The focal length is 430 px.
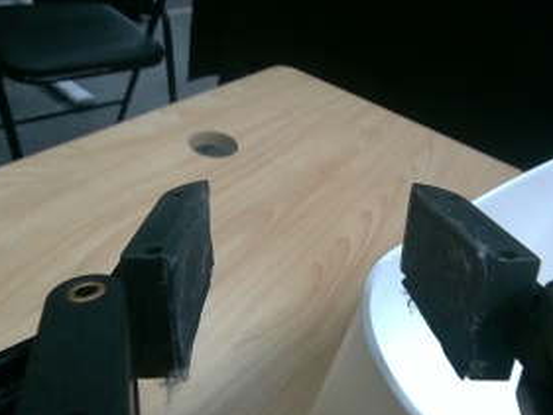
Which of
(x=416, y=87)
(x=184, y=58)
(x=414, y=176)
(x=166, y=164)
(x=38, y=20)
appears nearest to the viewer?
(x=166, y=164)

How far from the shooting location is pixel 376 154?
47.6cm

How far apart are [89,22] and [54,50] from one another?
7.66 inches

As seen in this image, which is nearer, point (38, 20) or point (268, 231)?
point (268, 231)

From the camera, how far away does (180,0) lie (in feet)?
7.323

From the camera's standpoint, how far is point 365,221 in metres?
0.381

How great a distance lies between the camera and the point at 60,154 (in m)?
0.372

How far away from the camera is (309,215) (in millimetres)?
372

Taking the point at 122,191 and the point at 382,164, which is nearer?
the point at 122,191

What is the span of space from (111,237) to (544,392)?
0.958 feet

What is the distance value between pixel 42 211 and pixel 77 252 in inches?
2.09

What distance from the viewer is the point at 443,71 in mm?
808

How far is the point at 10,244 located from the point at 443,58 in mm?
775

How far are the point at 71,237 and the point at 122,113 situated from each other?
1186 millimetres

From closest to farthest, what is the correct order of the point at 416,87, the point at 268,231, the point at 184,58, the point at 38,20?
the point at 268,231, the point at 416,87, the point at 38,20, the point at 184,58

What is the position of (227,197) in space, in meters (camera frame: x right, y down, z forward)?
(-0.043, -0.009, 0.370)

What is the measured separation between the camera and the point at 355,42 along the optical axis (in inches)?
36.94

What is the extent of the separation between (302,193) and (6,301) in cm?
24.4

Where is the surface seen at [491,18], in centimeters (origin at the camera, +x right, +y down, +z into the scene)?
(36.2, -31.9, 71.9)

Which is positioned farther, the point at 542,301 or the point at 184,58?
the point at 184,58

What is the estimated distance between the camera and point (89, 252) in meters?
0.295

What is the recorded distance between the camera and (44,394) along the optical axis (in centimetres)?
5.1

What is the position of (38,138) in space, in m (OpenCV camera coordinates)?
(-0.744, -0.215, 1.315)
